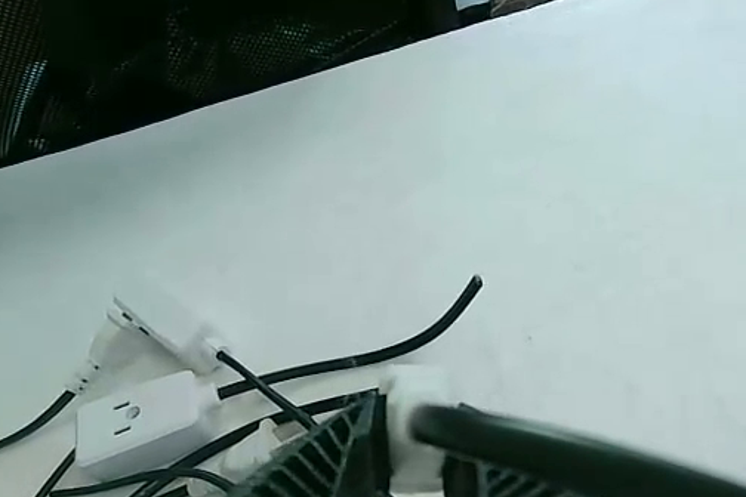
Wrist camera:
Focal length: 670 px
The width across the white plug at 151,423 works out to 0.034 metres.
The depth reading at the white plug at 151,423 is 0.257 metres.
